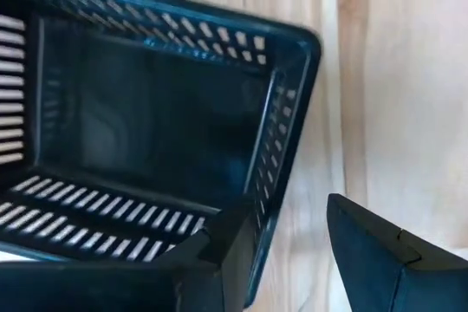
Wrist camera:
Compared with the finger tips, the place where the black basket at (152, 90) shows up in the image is higher.
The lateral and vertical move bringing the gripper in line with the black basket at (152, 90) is 75 millimetres left and 38 millimetres up.
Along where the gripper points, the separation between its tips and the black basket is 60 millimetres.
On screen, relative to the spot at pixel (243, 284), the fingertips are higher.
